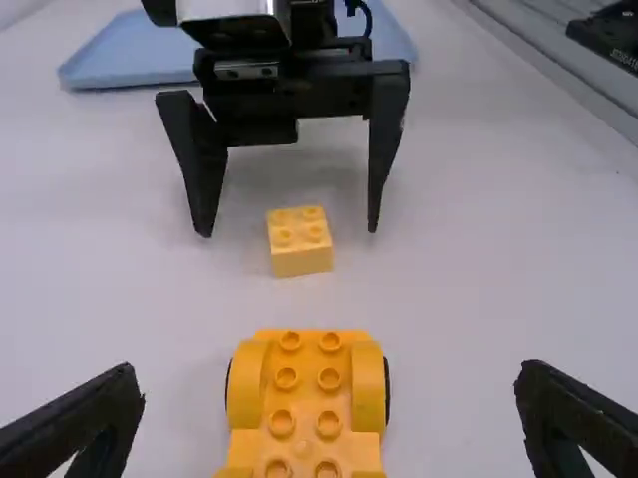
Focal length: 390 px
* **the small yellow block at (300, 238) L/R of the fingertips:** left
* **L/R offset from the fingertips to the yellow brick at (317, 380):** left by 0.4 cm
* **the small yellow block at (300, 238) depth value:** 20.8 cm
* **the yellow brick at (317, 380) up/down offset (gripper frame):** down by 3.6 cm
